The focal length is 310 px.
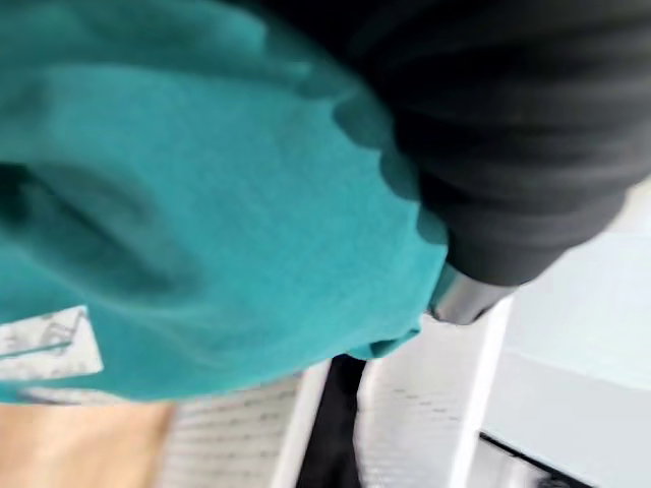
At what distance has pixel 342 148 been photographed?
0.178 ft

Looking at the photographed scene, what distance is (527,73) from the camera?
0.04 metres

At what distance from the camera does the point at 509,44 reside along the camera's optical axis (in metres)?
0.04

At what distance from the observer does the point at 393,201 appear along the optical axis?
0.06m

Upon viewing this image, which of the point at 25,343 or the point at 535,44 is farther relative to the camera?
the point at 25,343

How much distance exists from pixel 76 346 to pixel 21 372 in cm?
1.3

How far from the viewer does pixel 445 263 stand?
71 mm

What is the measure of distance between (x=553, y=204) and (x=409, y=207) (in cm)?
2.4

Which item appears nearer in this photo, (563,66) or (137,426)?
(563,66)

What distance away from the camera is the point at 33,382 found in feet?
0.23

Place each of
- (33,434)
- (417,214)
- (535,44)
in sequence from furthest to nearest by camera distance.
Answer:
(33,434)
(417,214)
(535,44)

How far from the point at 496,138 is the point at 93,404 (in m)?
0.11

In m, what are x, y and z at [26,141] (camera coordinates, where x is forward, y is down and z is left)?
(0.048, -0.018, 0.049)

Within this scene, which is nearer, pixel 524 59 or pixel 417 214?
pixel 524 59

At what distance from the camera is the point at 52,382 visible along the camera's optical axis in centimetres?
7.1

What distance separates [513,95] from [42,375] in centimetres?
10.8

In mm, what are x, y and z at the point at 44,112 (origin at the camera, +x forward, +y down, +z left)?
(46, -21, 44)

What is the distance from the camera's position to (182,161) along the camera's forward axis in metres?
0.05

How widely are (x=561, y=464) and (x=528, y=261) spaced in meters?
0.24

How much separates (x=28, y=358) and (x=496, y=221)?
0.338ft

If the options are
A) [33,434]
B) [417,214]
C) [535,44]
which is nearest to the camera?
[535,44]

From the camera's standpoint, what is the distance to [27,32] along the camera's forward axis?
0.04 meters

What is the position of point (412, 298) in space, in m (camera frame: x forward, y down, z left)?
(0.071, 0.010, -0.018)
